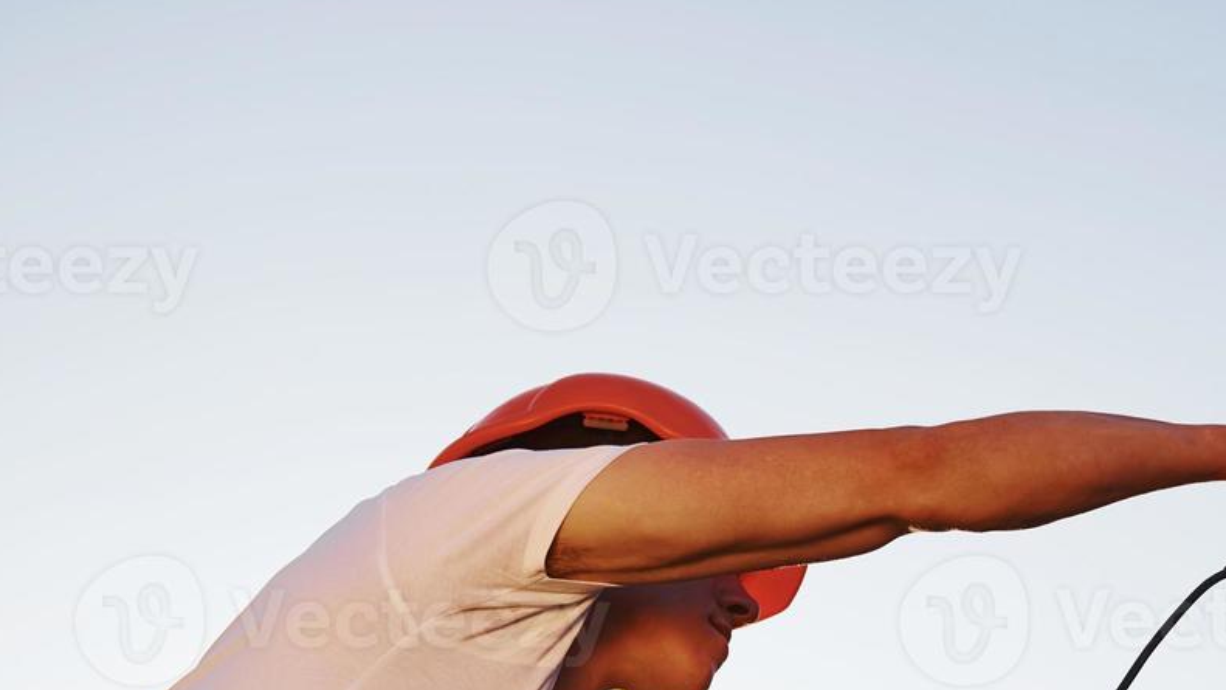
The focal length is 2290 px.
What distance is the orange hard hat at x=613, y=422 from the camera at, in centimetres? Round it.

roughly 189 cm

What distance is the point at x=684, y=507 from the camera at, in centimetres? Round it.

roughly 150 cm

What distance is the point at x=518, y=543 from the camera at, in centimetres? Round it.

roughly 149 cm

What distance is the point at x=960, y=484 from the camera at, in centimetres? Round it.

roughly 154 cm

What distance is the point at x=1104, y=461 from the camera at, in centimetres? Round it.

roughly 159 cm

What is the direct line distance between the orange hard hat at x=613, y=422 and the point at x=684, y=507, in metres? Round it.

roughly 0.41 m

